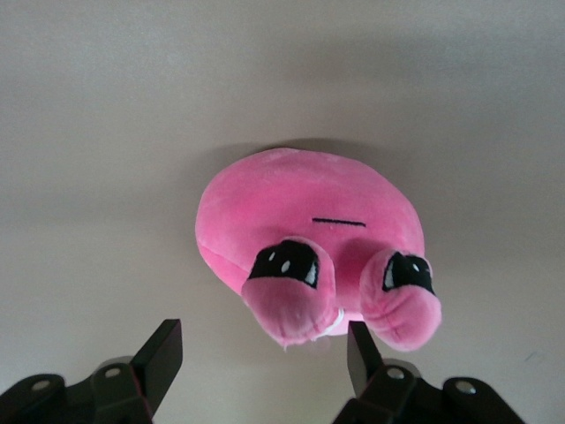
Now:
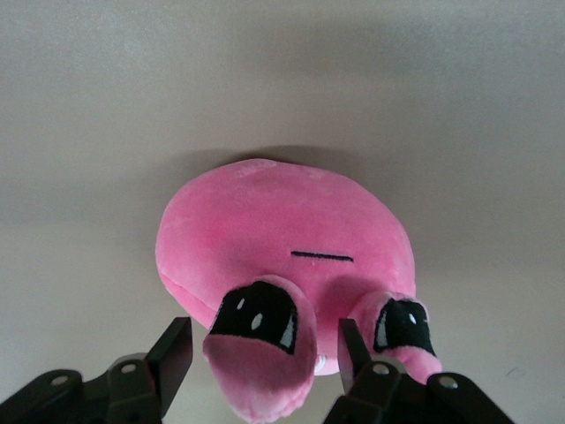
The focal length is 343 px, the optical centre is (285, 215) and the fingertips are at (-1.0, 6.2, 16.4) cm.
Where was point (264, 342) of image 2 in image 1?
[292, 279]
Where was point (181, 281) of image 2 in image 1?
[219, 250]
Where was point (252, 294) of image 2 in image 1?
[280, 249]
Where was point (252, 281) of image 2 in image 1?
[281, 240]
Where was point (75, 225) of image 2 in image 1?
[121, 217]
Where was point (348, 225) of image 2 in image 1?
[360, 197]
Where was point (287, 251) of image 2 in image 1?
[309, 218]
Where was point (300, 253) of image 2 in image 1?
[320, 219]
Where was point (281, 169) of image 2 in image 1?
[302, 154]
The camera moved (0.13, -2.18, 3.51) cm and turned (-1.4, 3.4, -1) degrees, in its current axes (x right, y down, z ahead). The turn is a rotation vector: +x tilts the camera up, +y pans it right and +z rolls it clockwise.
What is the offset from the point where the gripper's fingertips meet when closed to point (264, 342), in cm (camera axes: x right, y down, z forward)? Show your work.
In image 1: (292, 279)
Lens distortion: small
Corrected for the turn = (292, 279) rotated by (1.4, -3.4, 1) degrees = (271, 270)
Shift in y = 270 − 342 = -72 px
Pixels from centre = 270 − 215 = 55 px
Depth = (focal length × move down − pixels from centre × move ahead) / shift = (343 × (-2.18) − 55 × 3.51) / (-72) = (-747.74 − 193.05) / (-72) = -940.79 / (-72) = 13.1 cm
Right of the camera = (x − centre x) × depth / focal length = (264 − 285) × 13.1 / 343 = -0.8 cm
Down from the camera = (y − centre y) × depth / focal length = (342 − 215) × 13.1 / 343 = 4.9 cm
From the fingertips = (right, down, depth) − fingertips = (-0.8, 4.9, 13.1) − (-1.0, 6.2, 16.4) = (0.2, -1.3, -3.3) cm
Would closing now pinch that exact spot? maybe
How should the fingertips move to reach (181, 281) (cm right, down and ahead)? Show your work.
In image 1: (219, 250)
Lens distortion: small
Corrected for the turn = (219, 250) rotated by (1.4, -3.4, 1) degrees = (197, 241)
Shift in y = 241 − 281 = -40 px
Pixels from centre = 241 − 215 = 26 px
Depth = (focal length × move down − pixels from centre × move ahead) / shift = (343 × (-2.18) − 26 × 3.51) / (-40) = (-747.74 − 91.26) / (-40) = -839 / (-40) = 21.0 cm
Right of the camera = (x − centre x) × depth / focal length = (181 − 285) × 21.0 / 343 = -6.4 cm
Down from the camera = (y − centre y) × depth / focal length = (281 − 215) × 21.0 / 343 = 4.0 cm
From the fingertips = (right, down, depth) − fingertips = (-6.4, 4.0, 21.0) − (-1.0, 6.2, 16.4) = (-5.4, -2.2, 4.6) cm
Would closing now pinch that exact spot? no
